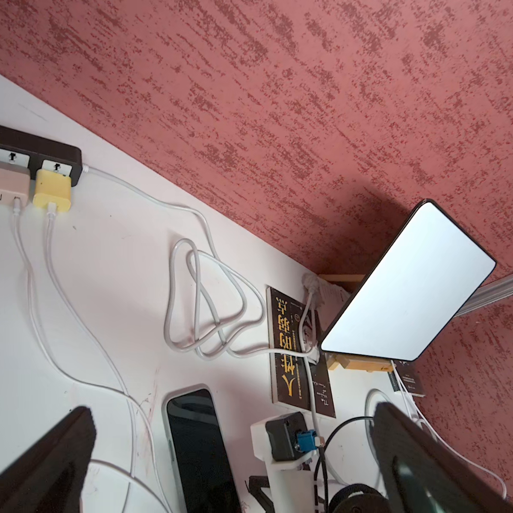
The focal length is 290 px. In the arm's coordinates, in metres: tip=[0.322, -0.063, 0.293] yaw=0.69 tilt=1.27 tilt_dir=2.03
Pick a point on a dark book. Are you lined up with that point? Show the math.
Dark book: at (289, 385)
Spot straight below the gripper: (45, 487)
Offset right in the picture ~ 0.321 m
Offset up in the picture ~ 0.145 m
Picture right, in the arm's axes = (cos(yaw), sin(yaw)) = (cos(0.69), sin(0.69)) = (0.771, 0.637)
Picture up, in the arm's axes = (-sin(yaw), cos(yaw)) = (-0.637, 0.771)
Move = offset right * picture right + offset up * picture up = 0.321 * (0.771, 0.637) + 0.145 * (-0.637, 0.771) = (0.155, 0.316) m
Goal = tip + move = (0.322, -0.063) + (0.155, 0.316) = (0.477, 0.253) m
Length of the move = sqrt(0.155**2 + 0.316**2) = 0.352 m
Lined up (within 0.02 m)? 0.352 >= 0.02, so no
